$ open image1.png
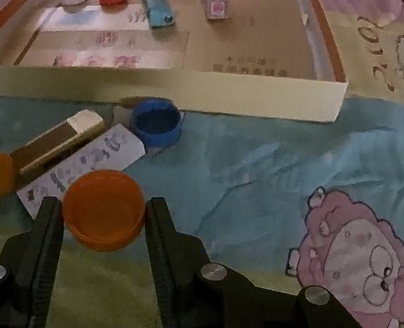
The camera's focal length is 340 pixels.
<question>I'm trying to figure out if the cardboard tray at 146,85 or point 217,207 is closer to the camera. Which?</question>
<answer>point 217,207</answer>
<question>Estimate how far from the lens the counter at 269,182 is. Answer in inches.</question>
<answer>7.5 inches</answer>
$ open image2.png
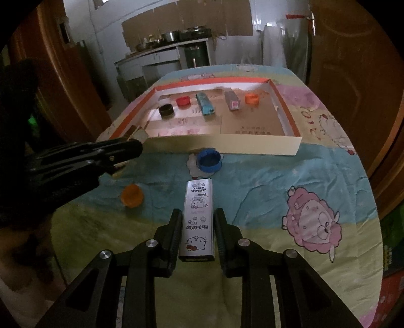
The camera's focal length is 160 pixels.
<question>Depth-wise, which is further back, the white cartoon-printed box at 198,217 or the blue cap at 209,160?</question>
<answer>the blue cap</answer>
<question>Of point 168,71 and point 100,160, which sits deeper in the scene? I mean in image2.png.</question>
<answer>point 168,71</answer>
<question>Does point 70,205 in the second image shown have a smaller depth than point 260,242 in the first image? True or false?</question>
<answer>false</answer>
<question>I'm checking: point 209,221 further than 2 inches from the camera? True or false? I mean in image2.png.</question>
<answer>true</answer>
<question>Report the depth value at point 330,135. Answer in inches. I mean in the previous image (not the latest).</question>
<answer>8.2 inches</answer>
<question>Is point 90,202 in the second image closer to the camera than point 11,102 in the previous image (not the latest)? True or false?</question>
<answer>true</answer>
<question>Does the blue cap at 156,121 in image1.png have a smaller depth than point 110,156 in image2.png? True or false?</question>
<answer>false</answer>
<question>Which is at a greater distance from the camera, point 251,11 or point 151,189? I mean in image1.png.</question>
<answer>point 251,11</answer>
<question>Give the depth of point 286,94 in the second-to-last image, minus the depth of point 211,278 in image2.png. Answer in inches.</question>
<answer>3.3 inches</answer>
